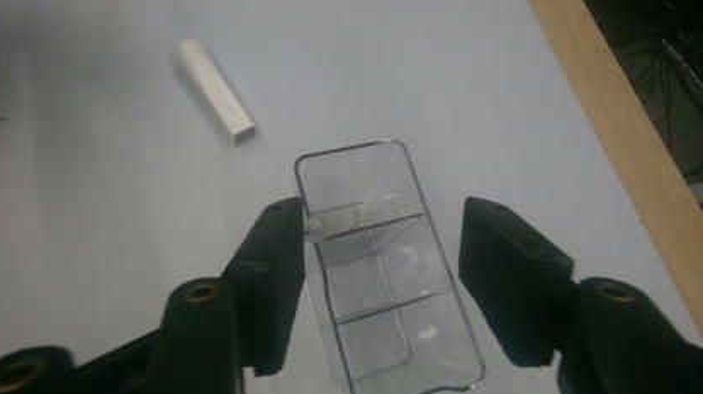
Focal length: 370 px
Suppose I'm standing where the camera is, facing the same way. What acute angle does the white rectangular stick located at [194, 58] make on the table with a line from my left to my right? approximately 54 deg
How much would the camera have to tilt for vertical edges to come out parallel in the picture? approximately 68 deg
